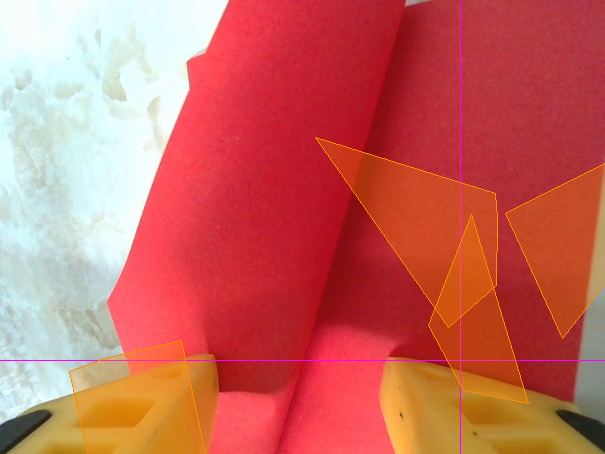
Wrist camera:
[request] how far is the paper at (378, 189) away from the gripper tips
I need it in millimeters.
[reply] 49 millimetres.
